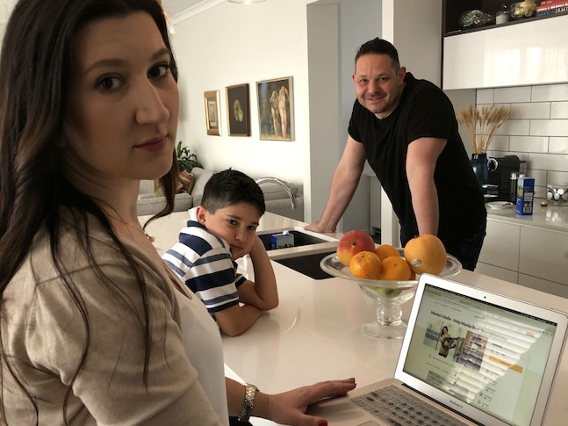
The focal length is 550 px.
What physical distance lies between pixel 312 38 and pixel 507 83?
1681 millimetres

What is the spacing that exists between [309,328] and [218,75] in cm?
497

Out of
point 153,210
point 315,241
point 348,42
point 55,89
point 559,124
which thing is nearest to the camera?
point 55,89

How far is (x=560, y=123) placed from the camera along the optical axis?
318 cm

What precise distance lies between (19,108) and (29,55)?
0.06m

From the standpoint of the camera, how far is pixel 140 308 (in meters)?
0.55

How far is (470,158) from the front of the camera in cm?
367

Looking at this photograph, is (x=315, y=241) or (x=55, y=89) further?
(x=315, y=241)

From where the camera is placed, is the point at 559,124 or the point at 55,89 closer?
the point at 55,89

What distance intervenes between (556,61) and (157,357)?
291 cm

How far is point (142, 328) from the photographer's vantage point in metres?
0.54

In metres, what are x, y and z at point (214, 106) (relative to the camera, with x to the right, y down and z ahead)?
(-0.78, -1.19, 6.13)

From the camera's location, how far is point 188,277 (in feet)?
4.34

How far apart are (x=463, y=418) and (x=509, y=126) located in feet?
9.43

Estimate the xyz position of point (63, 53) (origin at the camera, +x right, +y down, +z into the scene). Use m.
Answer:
(-0.23, -0.16, 0.56)

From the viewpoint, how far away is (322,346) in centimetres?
130

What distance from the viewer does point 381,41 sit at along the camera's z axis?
6.77ft

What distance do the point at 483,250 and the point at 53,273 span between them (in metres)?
2.93

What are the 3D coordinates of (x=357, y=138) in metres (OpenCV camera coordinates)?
(0.32, -0.33, 2.42)

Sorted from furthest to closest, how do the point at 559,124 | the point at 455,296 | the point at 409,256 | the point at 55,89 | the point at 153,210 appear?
the point at 153,210 → the point at 559,124 → the point at 409,256 → the point at 455,296 → the point at 55,89

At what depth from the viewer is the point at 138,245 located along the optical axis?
2.10 ft

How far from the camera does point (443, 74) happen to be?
11.6 ft

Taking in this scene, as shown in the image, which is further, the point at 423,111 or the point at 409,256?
the point at 423,111
